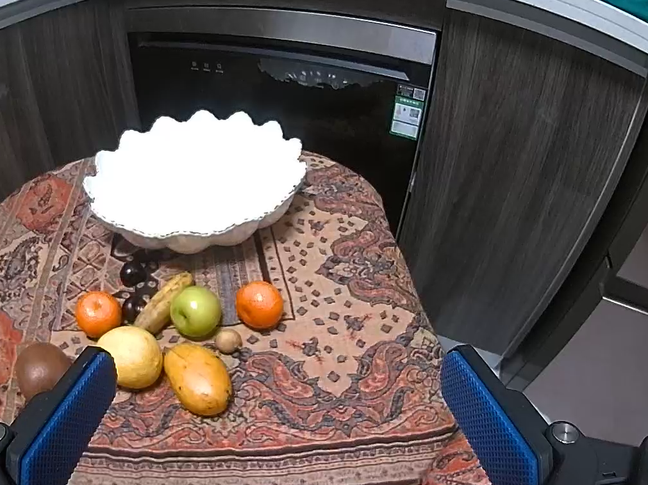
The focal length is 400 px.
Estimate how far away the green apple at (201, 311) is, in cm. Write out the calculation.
True size ~ 4.7 cm
Edges: (170, 311), (220, 311)
Apparent size = 220 - 170 = 50 px
Depth = focal length * true size / apparent size = 400 * 4.7 / 50 = 37.6 cm
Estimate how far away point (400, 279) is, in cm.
44.0
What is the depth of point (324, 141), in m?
0.667
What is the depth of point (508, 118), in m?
0.491
